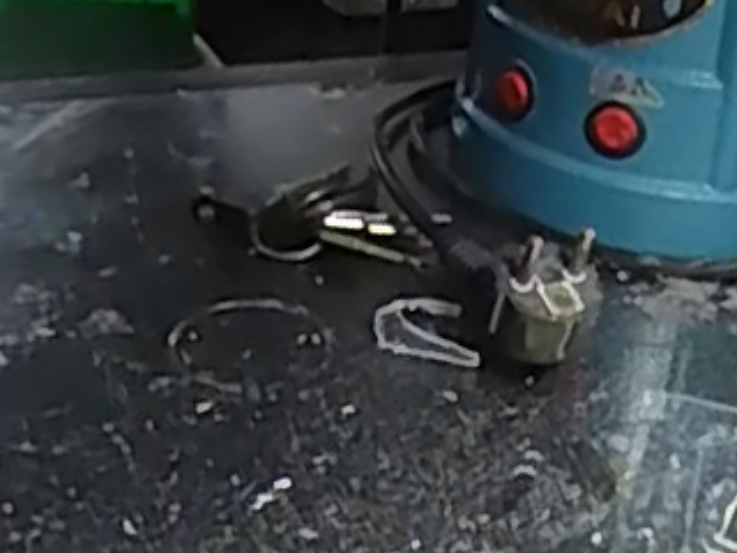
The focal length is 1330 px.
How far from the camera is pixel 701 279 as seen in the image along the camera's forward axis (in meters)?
0.48

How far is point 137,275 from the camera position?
0.47m

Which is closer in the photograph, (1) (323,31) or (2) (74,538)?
(2) (74,538)

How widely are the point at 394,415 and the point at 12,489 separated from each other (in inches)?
4.32

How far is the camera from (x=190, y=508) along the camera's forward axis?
362 mm

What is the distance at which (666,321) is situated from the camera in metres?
0.47

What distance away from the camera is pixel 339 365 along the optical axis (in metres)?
0.43

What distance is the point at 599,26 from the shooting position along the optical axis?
47.1 cm

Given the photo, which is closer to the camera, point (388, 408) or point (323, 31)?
point (388, 408)

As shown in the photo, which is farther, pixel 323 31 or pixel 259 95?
pixel 323 31

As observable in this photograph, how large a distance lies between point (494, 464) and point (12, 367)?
0.492 feet

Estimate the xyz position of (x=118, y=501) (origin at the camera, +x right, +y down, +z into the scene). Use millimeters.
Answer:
(-65, 59, 363)

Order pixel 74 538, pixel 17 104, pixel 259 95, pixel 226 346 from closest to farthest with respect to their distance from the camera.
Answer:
pixel 74 538
pixel 226 346
pixel 17 104
pixel 259 95

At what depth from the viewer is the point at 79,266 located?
0.47 metres

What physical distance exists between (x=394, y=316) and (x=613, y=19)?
133 mm

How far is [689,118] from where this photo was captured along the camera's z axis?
47.2 centimetres

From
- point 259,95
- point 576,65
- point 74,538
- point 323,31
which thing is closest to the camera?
point 74,538

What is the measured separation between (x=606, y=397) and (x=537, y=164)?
0.11 meters

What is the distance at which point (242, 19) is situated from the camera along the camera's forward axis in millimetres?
937

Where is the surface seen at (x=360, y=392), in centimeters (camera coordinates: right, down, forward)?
(-0.2, 3.6, 41.7)

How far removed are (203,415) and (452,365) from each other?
8.3 cm

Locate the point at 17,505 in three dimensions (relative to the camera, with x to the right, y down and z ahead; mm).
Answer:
(-90, 59, 359)

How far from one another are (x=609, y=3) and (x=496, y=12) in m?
0.07
